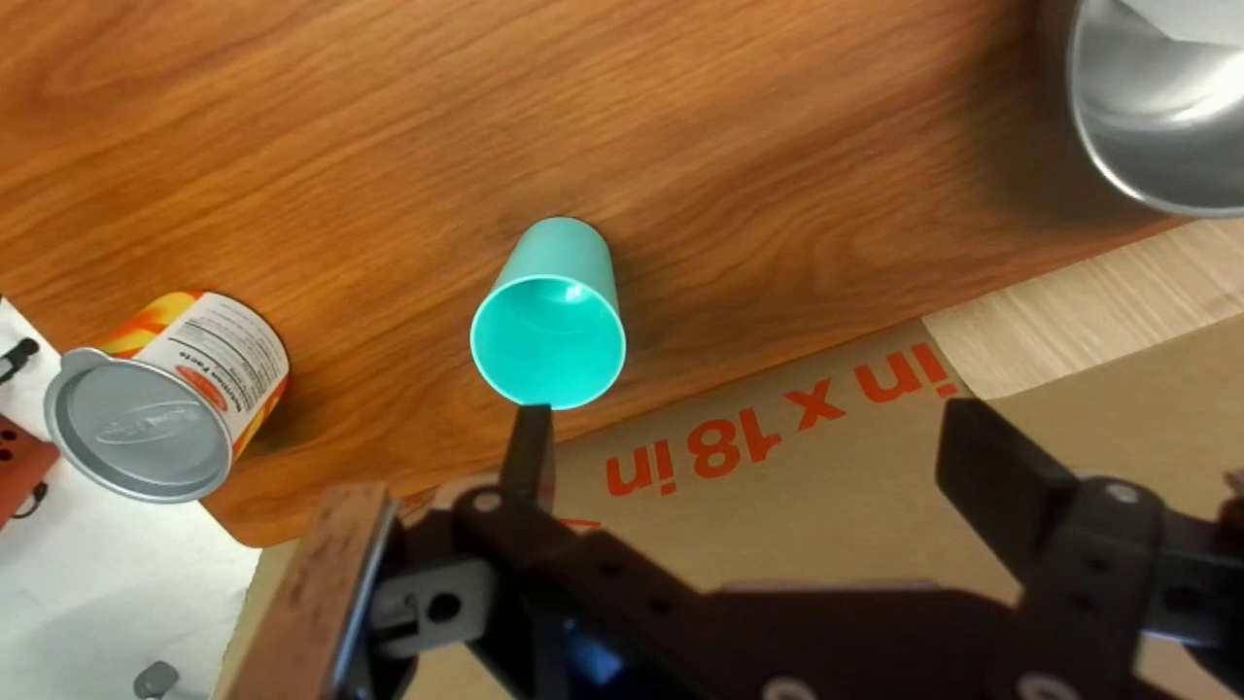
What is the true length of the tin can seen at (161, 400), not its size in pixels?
Somewhere around 0.083 m.
